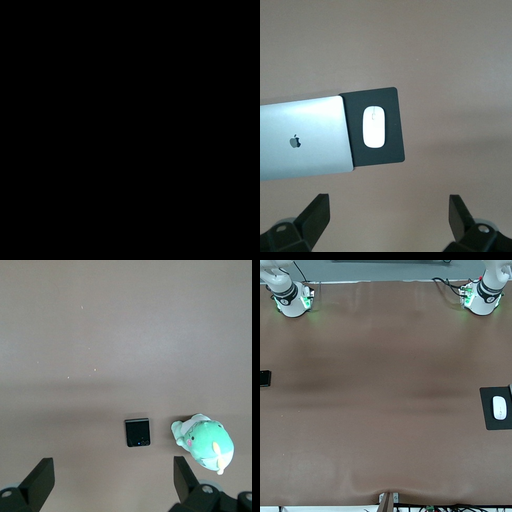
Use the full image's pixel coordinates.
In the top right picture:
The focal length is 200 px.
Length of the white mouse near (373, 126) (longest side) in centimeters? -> roughly 11.2 cm
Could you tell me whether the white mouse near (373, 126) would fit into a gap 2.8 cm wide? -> nope
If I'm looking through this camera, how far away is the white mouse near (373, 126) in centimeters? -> roughly 54.2 cm
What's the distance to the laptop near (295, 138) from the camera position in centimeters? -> roughly 55.8 cm
